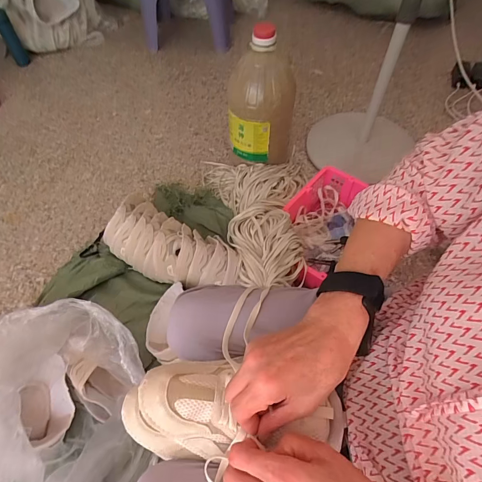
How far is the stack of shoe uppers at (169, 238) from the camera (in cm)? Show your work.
Opposite edges: (111, 216), (233, 284)
Actual span ~ 37.9 cm
Apparent span = sqrt((233 - 111)**2 + (284 - 216)**2) = 140 px
Focal length ~ 330 px
Depth = focal length * actual span / apparent span = 330 * 37.9 / 140 = 89.3 cm
